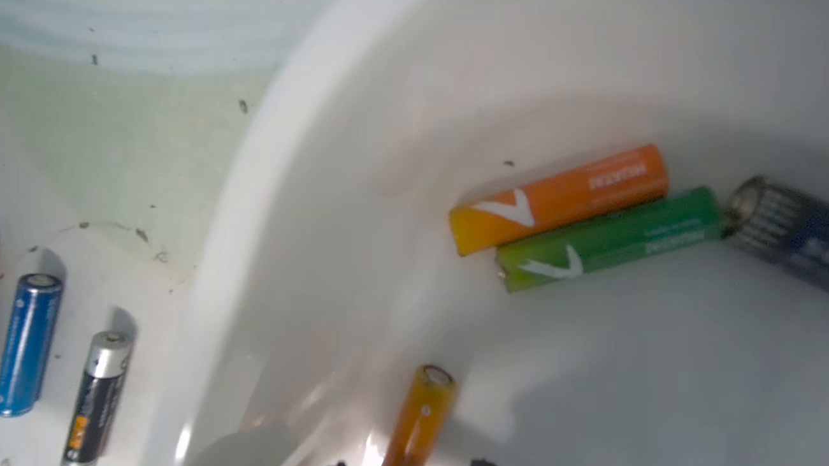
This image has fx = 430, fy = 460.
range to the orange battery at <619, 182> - 9.0cm
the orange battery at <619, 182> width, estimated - 1.0cm
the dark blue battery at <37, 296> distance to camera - 13.1cm
